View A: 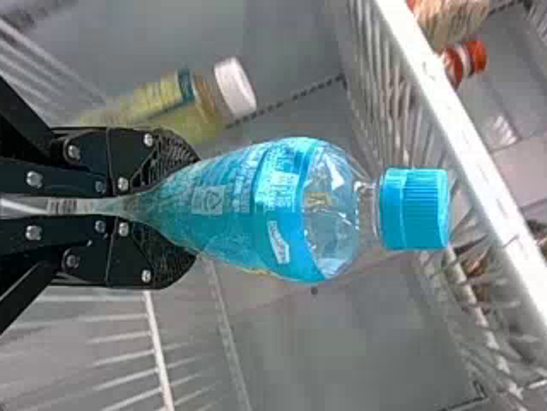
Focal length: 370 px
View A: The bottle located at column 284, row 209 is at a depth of 126 millimeters.
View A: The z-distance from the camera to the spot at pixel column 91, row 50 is 394 millimeters.
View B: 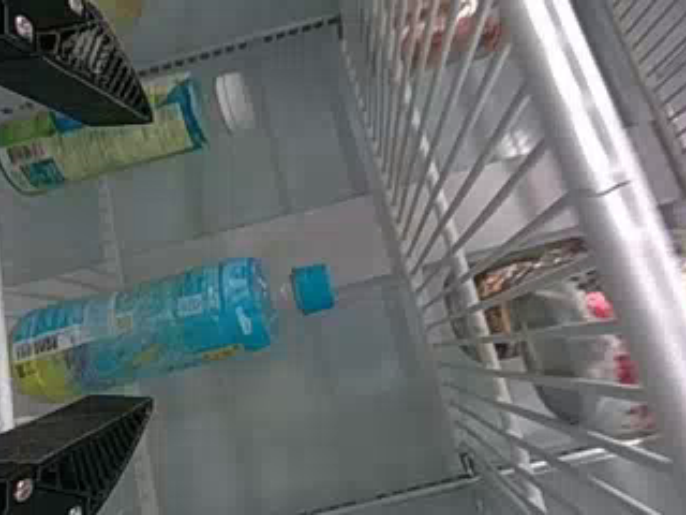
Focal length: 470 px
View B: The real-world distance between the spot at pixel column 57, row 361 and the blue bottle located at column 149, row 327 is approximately 61 millimeters.
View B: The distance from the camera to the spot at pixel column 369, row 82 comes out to 397 millimeters.
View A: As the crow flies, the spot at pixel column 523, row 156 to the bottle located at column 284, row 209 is 474 millimeters.
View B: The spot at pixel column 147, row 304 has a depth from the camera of 278 millimeters.
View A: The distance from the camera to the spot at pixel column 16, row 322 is 249 millimeters.
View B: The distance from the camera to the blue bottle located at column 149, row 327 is 274 millimeters.
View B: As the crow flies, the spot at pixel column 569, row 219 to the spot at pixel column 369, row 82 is 232 millimeters.
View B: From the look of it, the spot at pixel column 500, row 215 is 460 millimeters from the camera.
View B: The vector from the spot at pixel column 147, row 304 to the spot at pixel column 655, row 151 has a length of 484 millimeters.
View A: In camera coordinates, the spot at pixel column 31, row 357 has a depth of 252 millimeters.
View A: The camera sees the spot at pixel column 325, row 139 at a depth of 564 millimeters.
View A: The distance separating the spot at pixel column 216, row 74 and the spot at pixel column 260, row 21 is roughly 178 millimeters.
